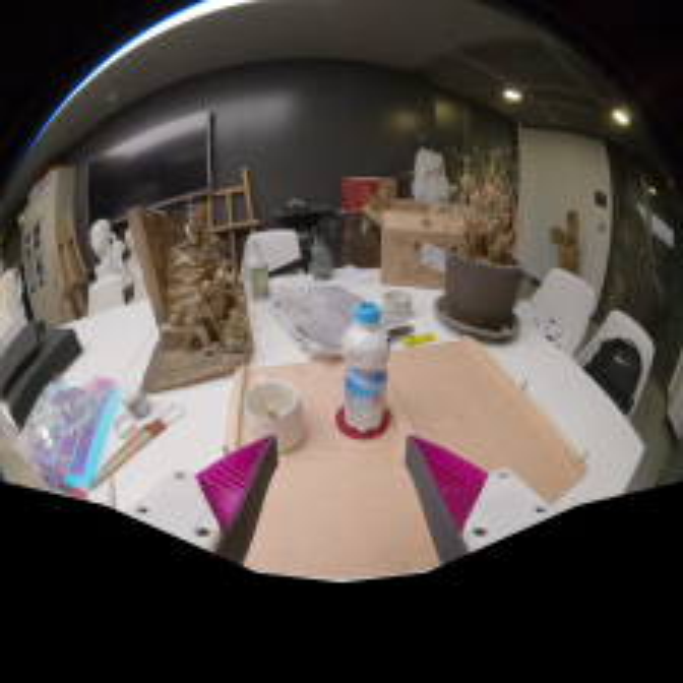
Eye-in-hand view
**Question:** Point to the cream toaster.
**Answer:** not in view

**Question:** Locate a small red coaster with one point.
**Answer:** (364, 434)

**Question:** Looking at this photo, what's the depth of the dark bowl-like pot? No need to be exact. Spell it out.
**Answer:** fifty-nine centimetres

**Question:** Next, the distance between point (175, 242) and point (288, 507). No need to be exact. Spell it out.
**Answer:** seventy-seven centimetres

